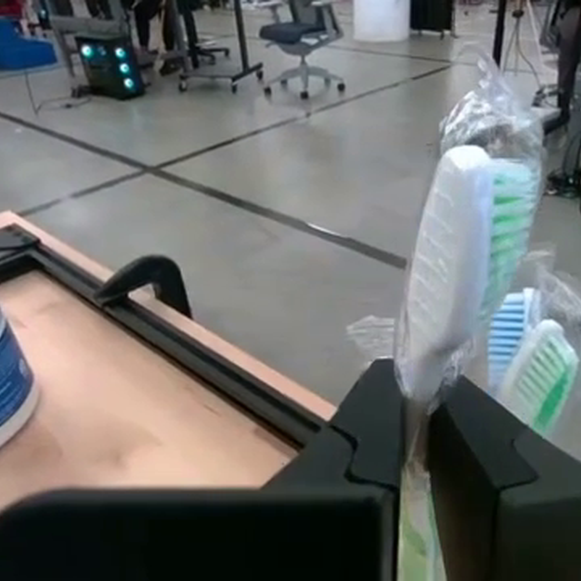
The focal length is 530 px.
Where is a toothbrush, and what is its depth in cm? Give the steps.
Pixel: (539, 380)
Edges: (514, 360), (571, 390)
Size in the image = √((571 - 514)² + (390 - 360)²) = 64 px
Actual size ≈ 1.7 cm
Depth = focal length · actual size / size in the image = 530 · 1.7 / 64 = 14.1 cm
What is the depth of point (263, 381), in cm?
37.0
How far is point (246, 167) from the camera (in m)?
3.05
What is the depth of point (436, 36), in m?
5.79
